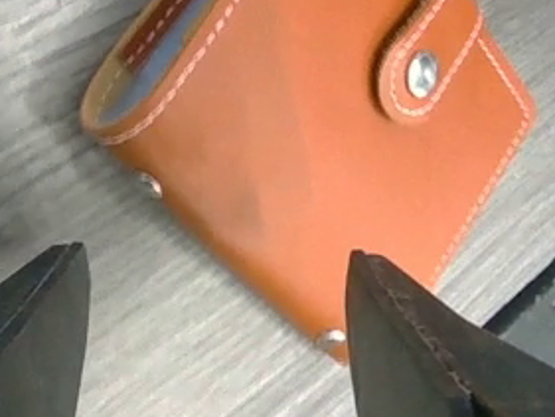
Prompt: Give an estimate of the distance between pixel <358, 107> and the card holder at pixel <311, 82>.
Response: 15 mm.

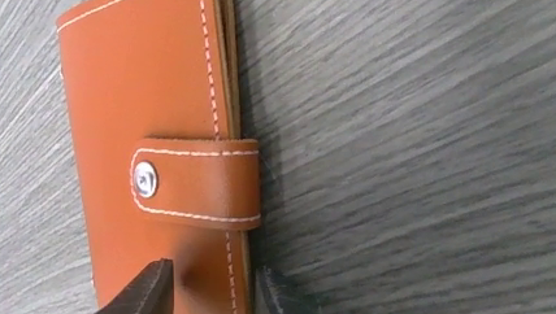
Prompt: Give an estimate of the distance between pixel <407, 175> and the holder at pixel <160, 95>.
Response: 68 mm.

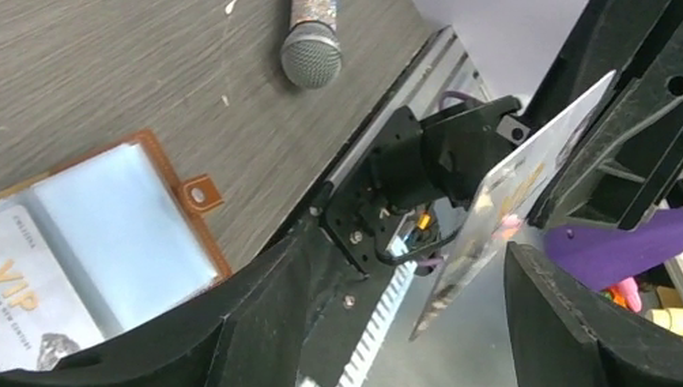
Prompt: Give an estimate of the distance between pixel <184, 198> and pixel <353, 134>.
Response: 238 mm.

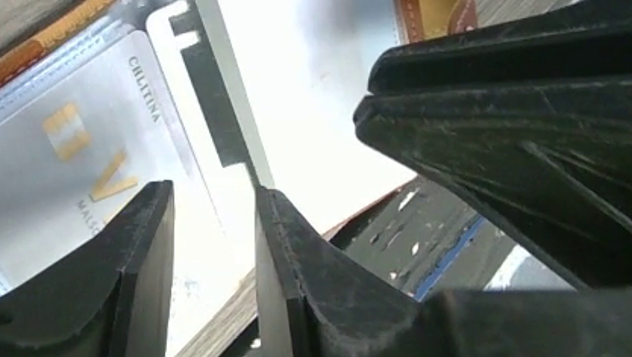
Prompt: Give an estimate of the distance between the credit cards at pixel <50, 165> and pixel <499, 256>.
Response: 274 mm.

